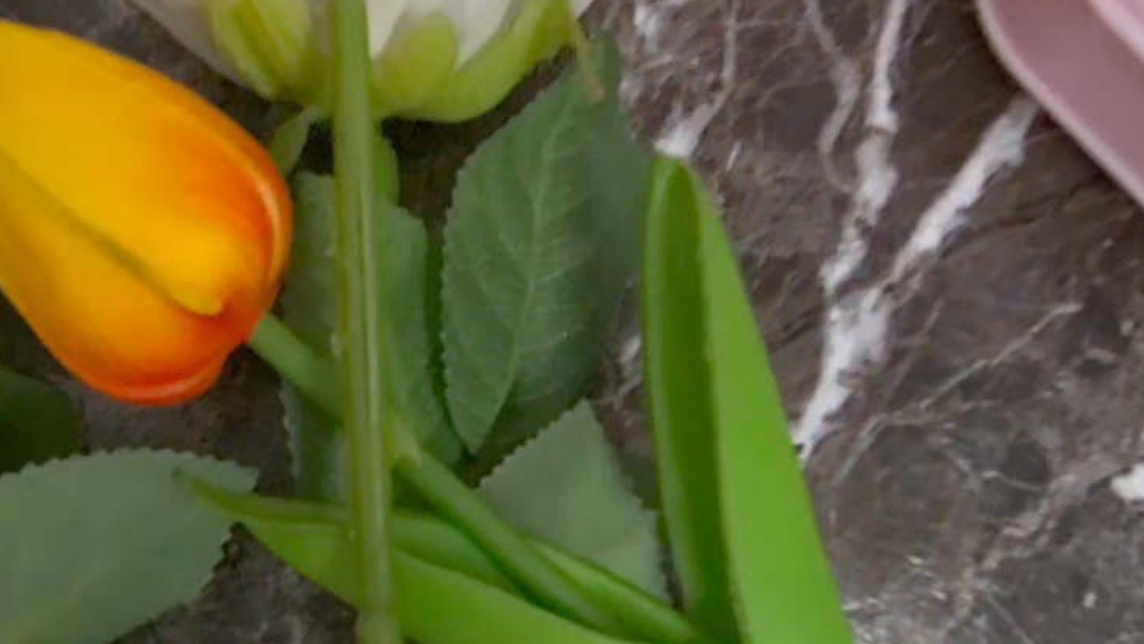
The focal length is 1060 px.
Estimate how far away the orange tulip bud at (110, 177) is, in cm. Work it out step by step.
True size ≈ 3.1 cm
Opposite edges: (16, 308), (178, 84)
Apparent size = sqrt((178 - 16)^2 + (308 - 84)^2) = 276 px
Depth = focal length * true size / apparent size = 1060 * 3.1 / 276 = 11.9 cm
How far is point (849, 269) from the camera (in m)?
0.173
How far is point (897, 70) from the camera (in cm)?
17.5
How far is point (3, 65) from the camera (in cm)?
12.0
